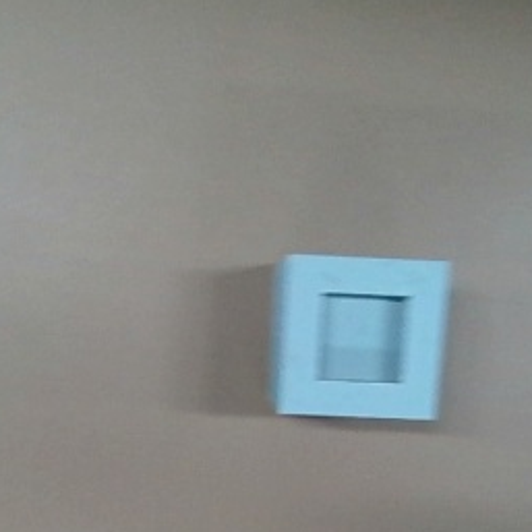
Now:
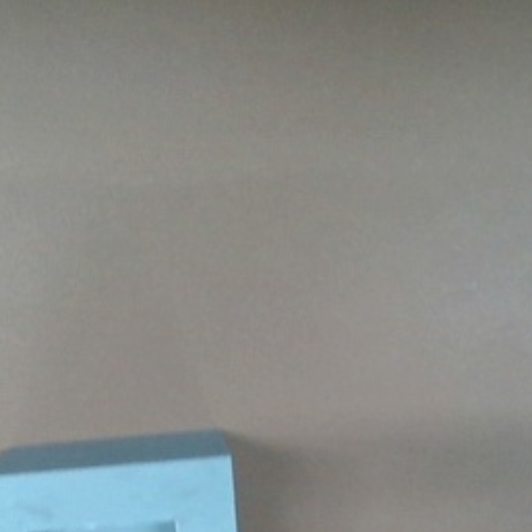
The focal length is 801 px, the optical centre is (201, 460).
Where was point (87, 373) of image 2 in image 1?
[332, 221]
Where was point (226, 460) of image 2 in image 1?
[445, 263]
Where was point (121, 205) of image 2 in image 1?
[370, 113]
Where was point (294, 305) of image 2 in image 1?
[470, 193]
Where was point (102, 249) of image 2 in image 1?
[354, 140]
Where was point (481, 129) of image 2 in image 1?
out of view
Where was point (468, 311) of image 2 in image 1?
out of view
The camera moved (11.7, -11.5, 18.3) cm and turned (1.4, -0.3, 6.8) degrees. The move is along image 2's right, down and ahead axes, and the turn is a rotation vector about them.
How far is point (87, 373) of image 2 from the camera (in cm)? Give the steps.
Match in image 1: (332, 221)
Lens distortion: small
With the camera's turn undone = (332, 221) rotated by (-1.4, 0.3, -6.8) degrees = (307, 228)
Disparity in x = 307 - 87 = 220 px
Pixels from centre = 307 - 201 = 106 px
Depth = (focal length · move right - pixels from centre · move ahead) / disparity = (801 · 11.7 - 106 · 18.3) / 220 = (9371.7 - 1939.8) / 220 = 7431.9 / 220 = 33.8 cm
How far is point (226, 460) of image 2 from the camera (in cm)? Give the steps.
Match in image 1: (445, 263)
Lens distortion: small
With the camera's turn undone = (445, 263) rotated by (-1.4, 0.3, -6.8) degrees = (424, 256)
Disparity in y = 256 - 460 = -204 px
Pixels from centre = 256 - 460 = -204 px
Depth = (focal length · move down - pixels from centre · move ahead) / disparity = (801 · (-11.5) - (-204) · 18.3) / (-204) = (-9211.5 - (-3733.2)) / (-204) = -5478.3 / (-204) = 26.9 cm
